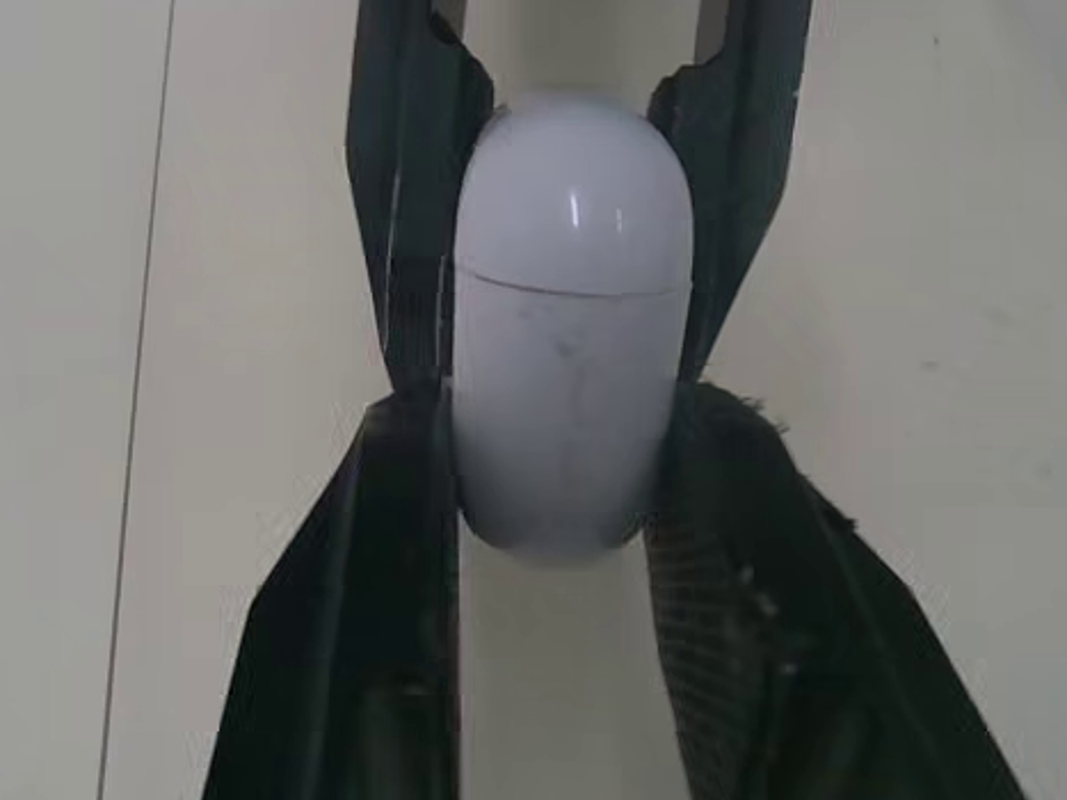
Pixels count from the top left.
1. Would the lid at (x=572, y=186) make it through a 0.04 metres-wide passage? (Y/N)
Y
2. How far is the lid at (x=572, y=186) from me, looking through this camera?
0.075 metres
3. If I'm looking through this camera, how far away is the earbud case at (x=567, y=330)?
0.075 metres
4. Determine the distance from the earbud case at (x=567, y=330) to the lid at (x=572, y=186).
0.012 metres
